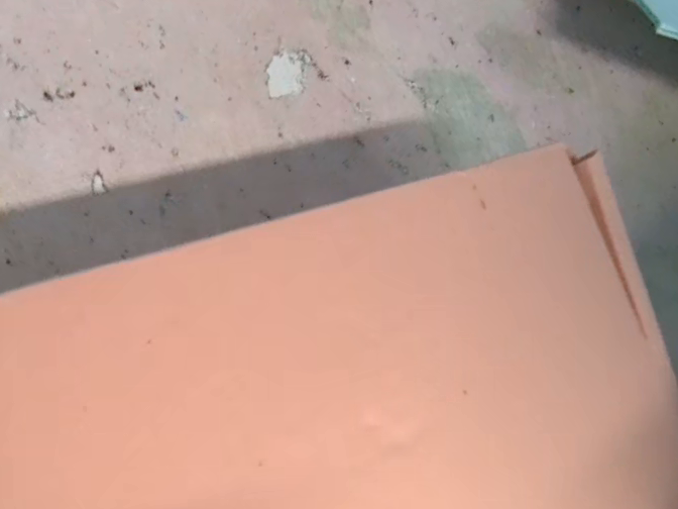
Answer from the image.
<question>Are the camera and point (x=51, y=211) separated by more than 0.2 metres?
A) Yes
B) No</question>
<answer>B)</answer>
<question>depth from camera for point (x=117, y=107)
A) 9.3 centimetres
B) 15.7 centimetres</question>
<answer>B)</answer>
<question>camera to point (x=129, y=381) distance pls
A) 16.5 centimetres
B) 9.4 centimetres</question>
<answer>B)</answer>
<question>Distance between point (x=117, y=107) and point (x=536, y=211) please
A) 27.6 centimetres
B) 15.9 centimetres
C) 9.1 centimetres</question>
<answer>C)</answer>
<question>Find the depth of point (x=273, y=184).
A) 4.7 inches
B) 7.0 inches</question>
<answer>B)</answer>
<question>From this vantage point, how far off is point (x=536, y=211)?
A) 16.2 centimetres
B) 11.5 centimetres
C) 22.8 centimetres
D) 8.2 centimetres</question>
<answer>A)</answer>
